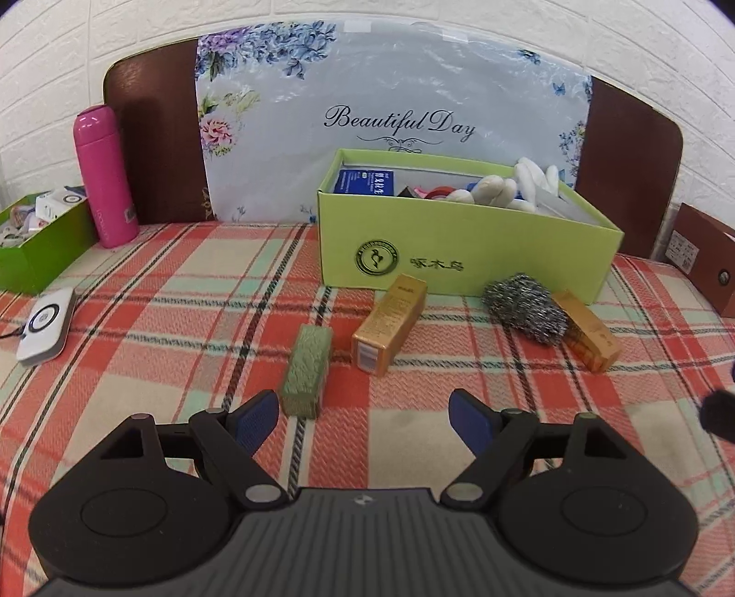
camera depth of the spot at pixel (456, 469): 7.0 in
deeper object, the spot at pixel (399, 384) vs the spot at pixel (590, 287): the spot at pixel (590, 287)
the spot at pixel (619, 445) depth: 2.6 in
